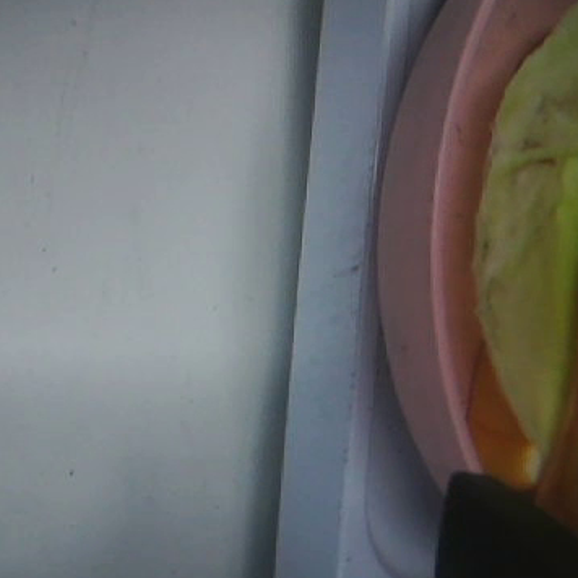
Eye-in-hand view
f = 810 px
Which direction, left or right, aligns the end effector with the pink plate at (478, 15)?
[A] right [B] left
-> A
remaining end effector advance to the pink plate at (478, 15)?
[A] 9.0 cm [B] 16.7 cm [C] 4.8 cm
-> A
